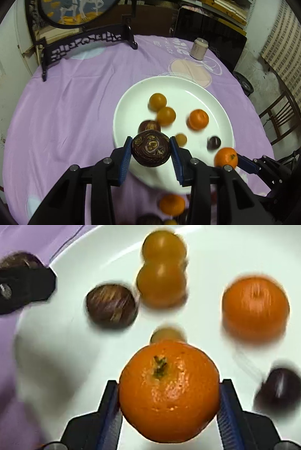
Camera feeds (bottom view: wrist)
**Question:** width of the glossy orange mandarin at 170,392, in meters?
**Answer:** Roughly 0.036 meters.

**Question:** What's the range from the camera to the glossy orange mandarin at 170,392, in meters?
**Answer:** Approximately 0.105 meters.

